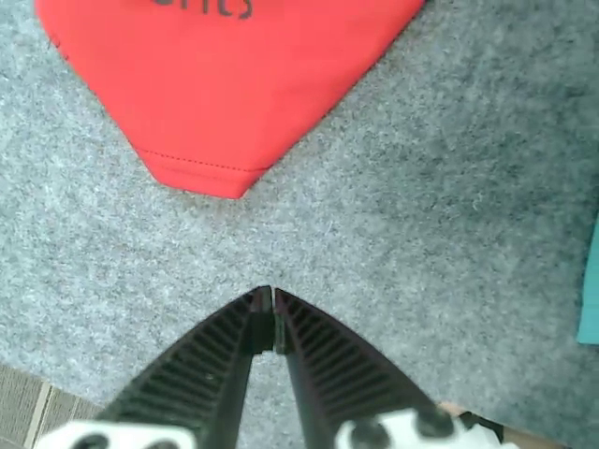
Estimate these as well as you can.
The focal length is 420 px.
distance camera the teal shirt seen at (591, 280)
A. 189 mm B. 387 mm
A.

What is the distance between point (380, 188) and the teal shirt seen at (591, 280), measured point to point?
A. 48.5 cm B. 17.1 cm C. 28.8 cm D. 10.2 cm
D.

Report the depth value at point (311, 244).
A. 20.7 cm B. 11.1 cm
A.

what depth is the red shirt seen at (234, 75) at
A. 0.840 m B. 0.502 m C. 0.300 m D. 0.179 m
D.

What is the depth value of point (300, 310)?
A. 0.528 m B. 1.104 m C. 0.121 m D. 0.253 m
C.

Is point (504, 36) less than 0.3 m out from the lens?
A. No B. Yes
B.

